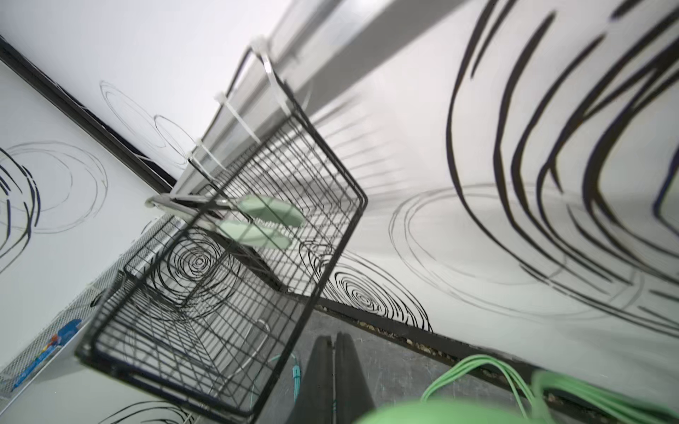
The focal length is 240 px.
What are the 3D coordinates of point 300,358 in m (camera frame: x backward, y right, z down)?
(-0.537, -0.073, 0.312)

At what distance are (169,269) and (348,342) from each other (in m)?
0.749

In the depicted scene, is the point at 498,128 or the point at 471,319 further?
the point at 471,319

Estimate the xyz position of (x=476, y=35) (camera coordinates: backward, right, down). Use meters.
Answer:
(-0.123, 0.075, -0.085)

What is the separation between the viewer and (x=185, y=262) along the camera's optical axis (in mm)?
703

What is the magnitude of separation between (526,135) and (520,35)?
0.053 m

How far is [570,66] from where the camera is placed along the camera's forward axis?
11.3 centimetres

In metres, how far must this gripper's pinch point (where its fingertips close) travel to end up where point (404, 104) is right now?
0.152

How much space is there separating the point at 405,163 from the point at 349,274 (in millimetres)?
313

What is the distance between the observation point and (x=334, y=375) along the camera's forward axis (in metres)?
0.083

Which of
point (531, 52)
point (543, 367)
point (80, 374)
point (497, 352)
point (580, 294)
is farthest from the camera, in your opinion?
point (80, 374)

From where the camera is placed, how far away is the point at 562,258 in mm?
190

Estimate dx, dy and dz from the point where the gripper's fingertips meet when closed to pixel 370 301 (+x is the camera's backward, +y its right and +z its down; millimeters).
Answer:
(-405, 80, 127)

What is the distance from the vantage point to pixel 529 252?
0.204 meters

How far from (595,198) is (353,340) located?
43.4 centimetres

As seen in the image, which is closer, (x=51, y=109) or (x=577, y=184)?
(x=577, y=184)

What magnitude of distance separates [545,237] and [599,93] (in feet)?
0.357

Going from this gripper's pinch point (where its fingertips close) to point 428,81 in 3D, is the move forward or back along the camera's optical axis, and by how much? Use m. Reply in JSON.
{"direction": "forward", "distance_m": 0.056}

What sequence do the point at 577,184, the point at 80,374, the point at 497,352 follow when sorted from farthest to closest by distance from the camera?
the point at 80,374, the point at 497,352, the point at 577,184

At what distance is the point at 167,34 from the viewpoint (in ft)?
0.843

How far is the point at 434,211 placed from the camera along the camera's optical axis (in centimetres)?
23.1

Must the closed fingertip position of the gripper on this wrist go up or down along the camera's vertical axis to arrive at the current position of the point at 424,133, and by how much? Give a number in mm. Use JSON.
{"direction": "up", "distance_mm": 105}

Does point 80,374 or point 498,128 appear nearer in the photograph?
point 498,128

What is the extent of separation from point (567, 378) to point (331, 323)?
15.53 inches

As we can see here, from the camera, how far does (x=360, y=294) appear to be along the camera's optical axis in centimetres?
50.7

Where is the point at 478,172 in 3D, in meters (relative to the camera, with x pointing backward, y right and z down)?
(-0.178, 0.110, -0.027)

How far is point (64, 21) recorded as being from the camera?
0.360 m
